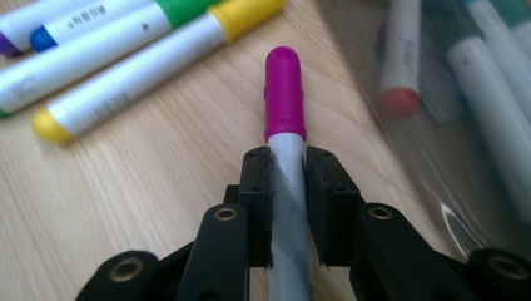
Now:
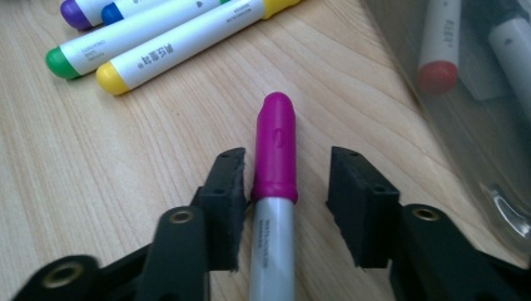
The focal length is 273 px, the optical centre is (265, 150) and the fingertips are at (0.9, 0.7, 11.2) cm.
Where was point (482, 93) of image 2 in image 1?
[443, 113]
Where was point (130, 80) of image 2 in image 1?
[75, 130]
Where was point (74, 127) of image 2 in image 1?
[5, 176]
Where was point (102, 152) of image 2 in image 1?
[40, 203]
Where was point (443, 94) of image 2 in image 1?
[405, 118]
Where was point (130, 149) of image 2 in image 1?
[75, 200]
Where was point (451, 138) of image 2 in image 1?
[413, 164]
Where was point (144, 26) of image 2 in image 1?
[82, 57]
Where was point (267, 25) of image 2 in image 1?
[229, 49]
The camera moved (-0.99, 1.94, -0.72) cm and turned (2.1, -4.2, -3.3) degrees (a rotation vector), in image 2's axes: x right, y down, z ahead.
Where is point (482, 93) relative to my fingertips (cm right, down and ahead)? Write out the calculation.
In image 1: (443, 113)
Lens distortion: small
With the camera's turn undone = (443, 113) rotated by (-2.1, 4.2, 3.3) degrees = (474, 133)
Disparity in y = 133 - 93 = 40 px
Pixels from centre = 133 - 150 = -17 px
Depth = (focal length · move down - pixels from centre · move ahead) / disparity = (273 · 1.94 - (-17) · (-0.72)) / 40 = (529.62 - 12.24) / 40 = 517.38 / 40 = 12.9 cm
Right of the camera = (x - centre x) · depth / focal length = (482 - 265) · 12.9 / 273 = 10.3 cm
Down from the camera = (y - centre y) · depth / focal length = (93 - 150) · 12.9 / 273 = -2.7 cm
From the fingertips = (right, down, depth) - fingertips = (10.3, -2.7, 12.9) - (0.9, 0.7, 11.2) = (9.4, -3.4, 1.7) cm
Between the fingers? no
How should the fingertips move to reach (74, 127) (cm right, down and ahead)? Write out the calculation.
In image 1: (5, 176)
Lens distortion: small
With the camera's turn undone = (5, 176) rotated by (-2.1, 4.2, 3.3) degrees = (39, 171)
Disparity in y = 171 - 127 = 44 px
Pixels from centre = 171 - 150 = 21 px
Depth = (focal length · move down - pixels from centre · move ahead) / disparity = (273 · 1.94 - 21 · (-0.72)) / 44 = (529.62 - (-15.12)) / 44 = 544.74 / 44 = 12.4 cm
Right of the camera = (x - centre x) · depth / focal length = (74 - 265) · 12.4 / 273 = -8.7 cm
Down from the camera = (y - centre y) · depth / focal length = (127 - 150) · 12.4 / 273 = -1.0 cm
From the fingertips = (right, down, depth) - fingertips = (-8.7, -1.0, 12.4) - (0.9, 0.7, 11.2) = (-9.6, -1.7, 1.2) cm
Between the fingers? no
